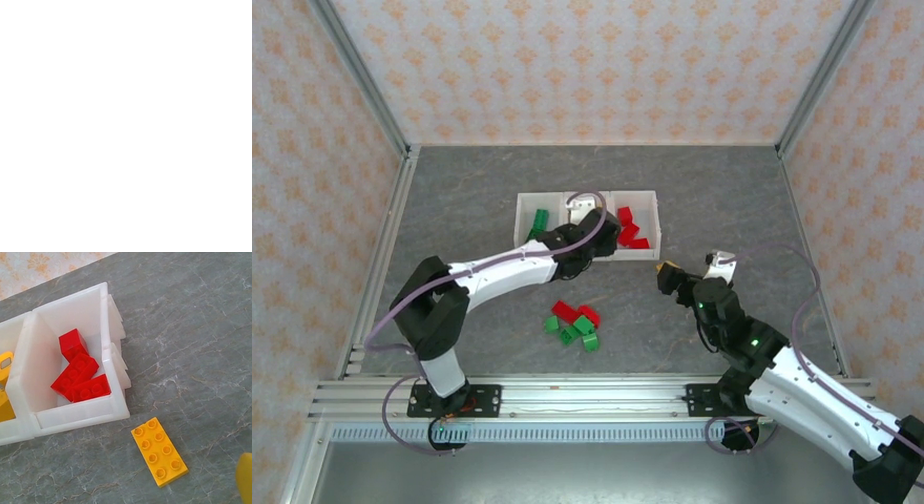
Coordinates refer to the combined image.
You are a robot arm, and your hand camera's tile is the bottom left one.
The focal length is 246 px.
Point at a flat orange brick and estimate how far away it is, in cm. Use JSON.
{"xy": [160, 452], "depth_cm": 24.3}
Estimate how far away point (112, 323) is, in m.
0.303
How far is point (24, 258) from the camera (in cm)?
57.7
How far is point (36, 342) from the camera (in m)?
0.326
